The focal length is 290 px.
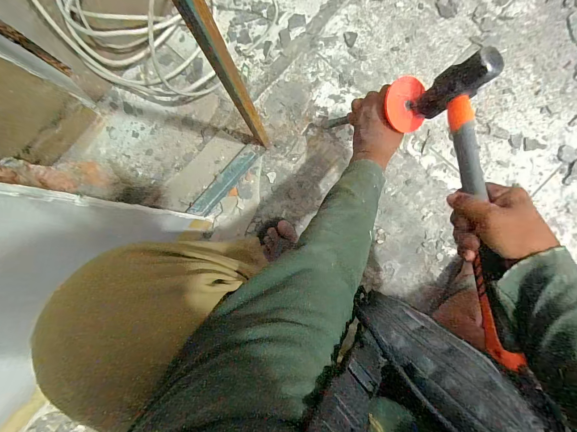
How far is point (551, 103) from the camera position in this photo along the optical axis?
1.940ft

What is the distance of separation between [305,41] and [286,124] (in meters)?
0.196

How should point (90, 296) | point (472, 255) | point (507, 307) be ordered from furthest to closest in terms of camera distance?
1. point (472, 255)
2. point (507, 307)
3. point (90, 296)

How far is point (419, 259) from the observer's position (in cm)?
59.9

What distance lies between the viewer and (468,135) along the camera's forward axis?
35.5cm

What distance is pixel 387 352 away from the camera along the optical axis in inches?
10.31

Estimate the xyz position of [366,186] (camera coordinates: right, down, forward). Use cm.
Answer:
(10.8, -4.1, 39.6)

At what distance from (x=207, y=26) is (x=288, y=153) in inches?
15.49

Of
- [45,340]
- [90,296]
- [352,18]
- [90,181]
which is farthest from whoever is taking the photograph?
[352,18]

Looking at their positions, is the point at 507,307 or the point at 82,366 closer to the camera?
the point at 82,366

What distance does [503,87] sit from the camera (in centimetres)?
60.5

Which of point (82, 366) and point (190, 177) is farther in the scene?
point (190, 177)

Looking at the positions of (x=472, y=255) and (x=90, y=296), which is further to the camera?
(x=472, y=255)

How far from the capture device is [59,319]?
0.202m

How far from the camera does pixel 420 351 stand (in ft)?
0.858

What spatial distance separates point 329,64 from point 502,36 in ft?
1.185

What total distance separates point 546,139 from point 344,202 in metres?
0.523

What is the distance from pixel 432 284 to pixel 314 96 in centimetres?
48.1

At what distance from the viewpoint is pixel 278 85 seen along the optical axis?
0.654 metres

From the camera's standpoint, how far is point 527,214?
0.995 ft

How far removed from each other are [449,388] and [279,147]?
529 mm

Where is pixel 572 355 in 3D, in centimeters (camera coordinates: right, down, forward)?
(25.2, 12.4, 25.4)

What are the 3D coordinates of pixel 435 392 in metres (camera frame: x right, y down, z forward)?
(0.123, 0.147, 0.239)
